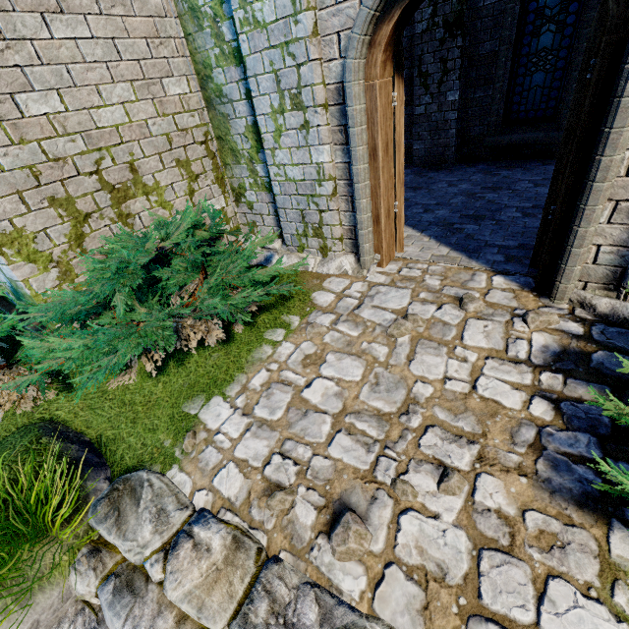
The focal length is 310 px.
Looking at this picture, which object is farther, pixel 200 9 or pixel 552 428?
pixel 200 9

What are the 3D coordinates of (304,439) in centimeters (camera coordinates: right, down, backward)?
(-9, 104, -261)

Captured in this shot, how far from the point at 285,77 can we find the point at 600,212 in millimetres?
3217

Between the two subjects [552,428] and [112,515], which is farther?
[112,515]

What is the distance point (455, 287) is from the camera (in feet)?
11.8

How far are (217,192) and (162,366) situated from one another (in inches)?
111

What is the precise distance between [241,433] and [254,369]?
2.37ft

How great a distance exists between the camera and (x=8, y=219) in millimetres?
3061

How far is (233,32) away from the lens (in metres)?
3.60

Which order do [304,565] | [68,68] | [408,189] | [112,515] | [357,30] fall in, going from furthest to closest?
[408,189], [68,68], [357,30], [112,515], [304,565]

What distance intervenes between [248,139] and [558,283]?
4.08 meters

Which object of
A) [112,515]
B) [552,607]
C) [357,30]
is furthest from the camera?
[357,30]

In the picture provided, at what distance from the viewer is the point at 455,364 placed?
2842 millimetres

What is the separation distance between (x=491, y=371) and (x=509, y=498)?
103 centimetres

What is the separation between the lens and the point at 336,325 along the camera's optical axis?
3510mm

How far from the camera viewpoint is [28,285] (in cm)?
330

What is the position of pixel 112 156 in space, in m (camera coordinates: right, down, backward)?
(-2.35, -1.83, -3.66)

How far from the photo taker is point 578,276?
2.93 metres

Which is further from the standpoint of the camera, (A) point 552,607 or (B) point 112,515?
(B) point 112,515

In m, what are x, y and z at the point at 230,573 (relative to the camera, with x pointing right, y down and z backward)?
(-0.55, 1.70, -2.06)

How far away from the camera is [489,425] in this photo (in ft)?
7.87

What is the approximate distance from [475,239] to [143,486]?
189 inches

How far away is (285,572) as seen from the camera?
6.62 feet
